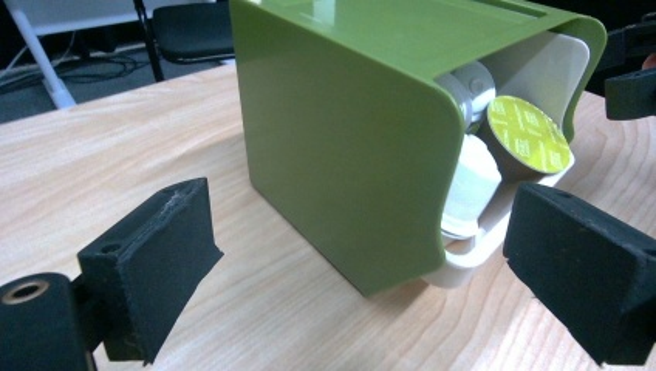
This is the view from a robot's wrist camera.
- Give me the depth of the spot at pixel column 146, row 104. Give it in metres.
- Around 0.320 meters.
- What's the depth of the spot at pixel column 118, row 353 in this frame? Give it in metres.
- Roughly 0.066 meters.
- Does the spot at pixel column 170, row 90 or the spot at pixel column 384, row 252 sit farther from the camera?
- The spot at pixel column 170, row 90, by depth.
